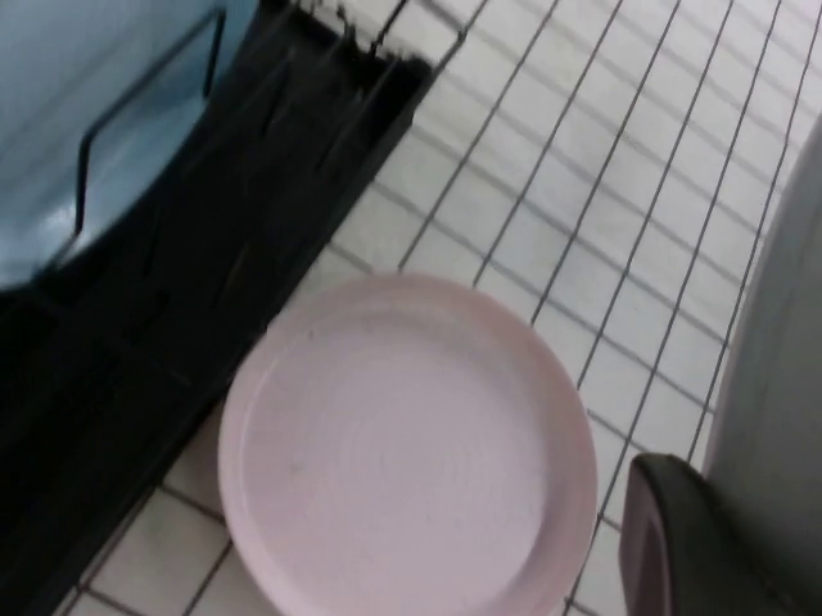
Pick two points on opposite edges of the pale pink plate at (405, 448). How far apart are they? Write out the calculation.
Actual size ≈ 18.9 cm
Edge pixels: (218, 445), (592, 445)
Size in the image = 592 − 218 = 374 px
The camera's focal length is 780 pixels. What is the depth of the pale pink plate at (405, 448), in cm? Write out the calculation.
Distance = focal length × actual size ÷ size in the image = 780 × 18.9 ÷ 374 = 39.4 cm
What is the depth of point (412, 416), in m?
0.39
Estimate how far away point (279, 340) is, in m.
0.37
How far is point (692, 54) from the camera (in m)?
0.61
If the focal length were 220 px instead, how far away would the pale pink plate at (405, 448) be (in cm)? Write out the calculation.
Distance = focal length × actual size ÷ size in the image = 220 × 18.9 ÷ 374 = 11.1 cm
